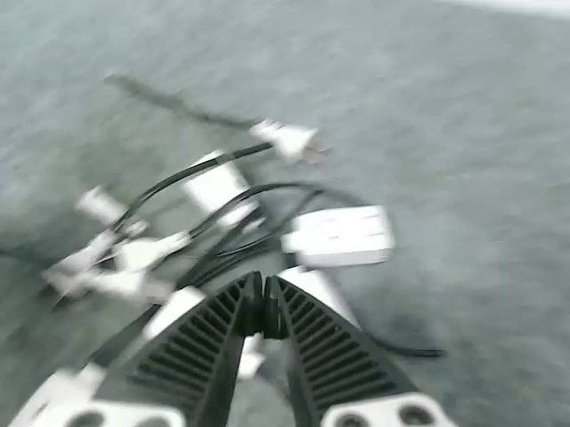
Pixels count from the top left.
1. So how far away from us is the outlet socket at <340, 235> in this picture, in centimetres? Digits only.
22.7
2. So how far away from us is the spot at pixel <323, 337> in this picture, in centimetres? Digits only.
10.0
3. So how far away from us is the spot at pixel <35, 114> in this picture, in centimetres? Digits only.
29.6
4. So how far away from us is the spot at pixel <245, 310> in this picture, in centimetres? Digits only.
11.8
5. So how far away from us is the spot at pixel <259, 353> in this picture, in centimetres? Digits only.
21.5
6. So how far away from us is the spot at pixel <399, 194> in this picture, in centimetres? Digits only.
26.2
